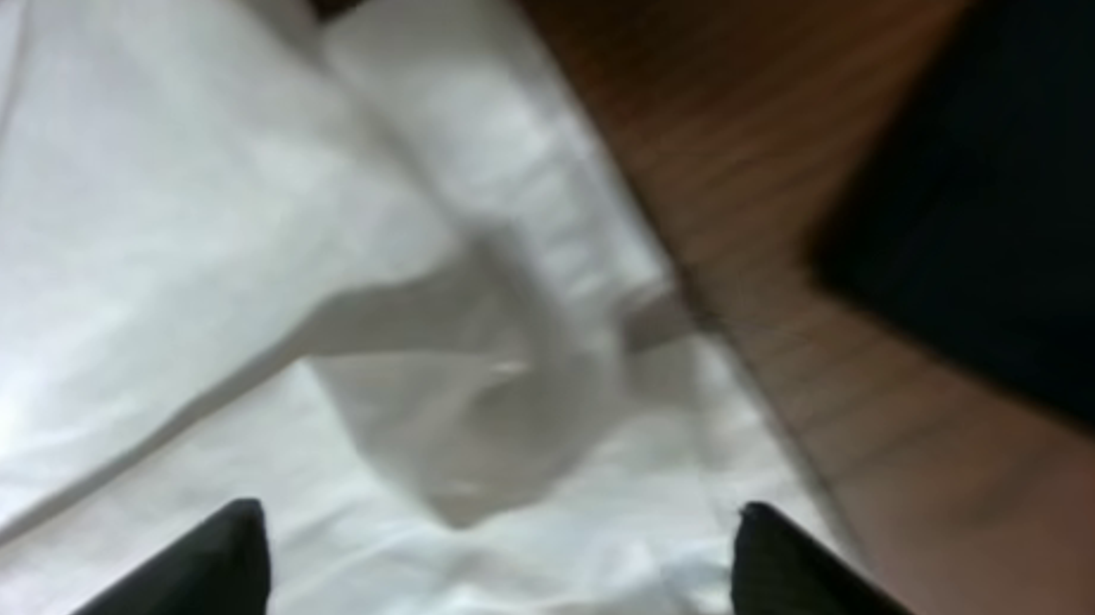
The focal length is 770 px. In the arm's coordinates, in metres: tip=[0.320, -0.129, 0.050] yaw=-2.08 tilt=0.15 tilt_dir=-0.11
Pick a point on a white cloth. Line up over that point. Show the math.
White cloth: pixel (210, 250)
Spot straight below the gripper: (520, 361)
Offset right in the image ~ -0.061 m
Offset up in the image ~ 0.022 m
Image right, in the arm's axes = (cos(yaw), sin(yaw)) = (cos(-2.08), sin(-2.08)) = (-0.487, -0.873)
Image up, in the arm's axes = (-sin(yaw), cos(yaw)) = (0.873, -0.487)
Move = offset right * image right + offset up * image up = -0.061 * (-0.487, -0.873) + 0.022 * (0.873, -0.487) = (0.049, 0.043) m
Target = tip + move = (0.320, -0.129) + (0.049, 0.043) = (0.369, -0.086) m
Length of the move = sqrt(0.049**2 + 0.043**2) = 0.065 m
Lined up before moving (within 0.02 m)? 0.065 >= 0.02, so no
